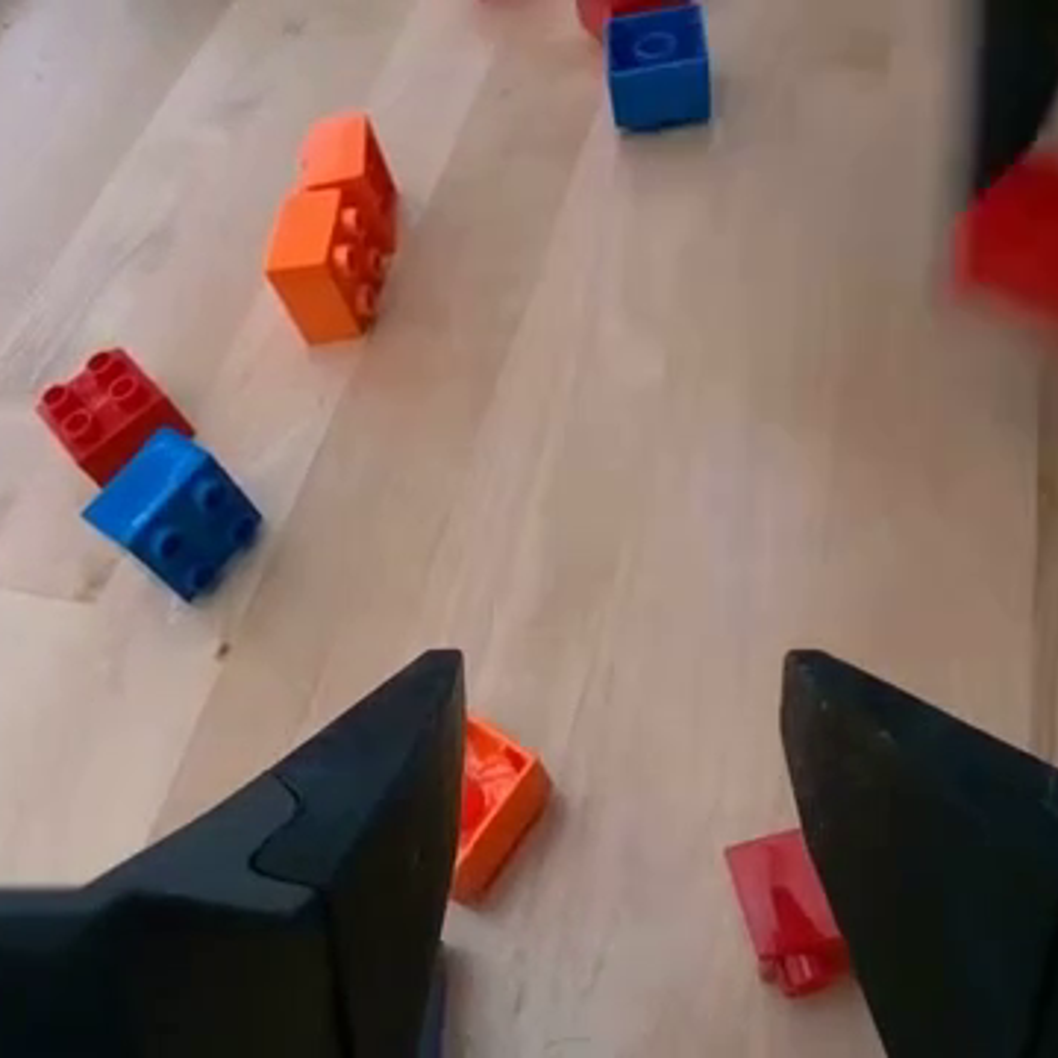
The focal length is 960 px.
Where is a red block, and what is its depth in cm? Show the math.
Pixel: (104, 409)
Opposite edges: (68, 451), (154, 385)
Size in pixels = √((154 - 68)² + (451 - 385)²) = 108 px
Actual size ≈ 3.0 cm
Distance = focal length × actual size / size in pixels = 960 × 3.0 / 108 = 26.7 cm
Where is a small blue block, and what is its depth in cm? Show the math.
Pixel: (171, 509)
Opposite edges: (125, 467), (229, 558)
Size in pixels = √((229 - 125)² + (558 - 467)²) = 138 px
Actual size ≈ 3.5 cm
Distance = focal length × actual size / size in pixels = 960 × 3.5 / 138 = 24.3 cm
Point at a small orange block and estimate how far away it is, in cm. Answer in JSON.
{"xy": [504, 774], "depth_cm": 19.3}
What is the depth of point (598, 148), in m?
0.32
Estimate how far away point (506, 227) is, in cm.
30.7
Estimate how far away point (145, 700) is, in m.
0.24
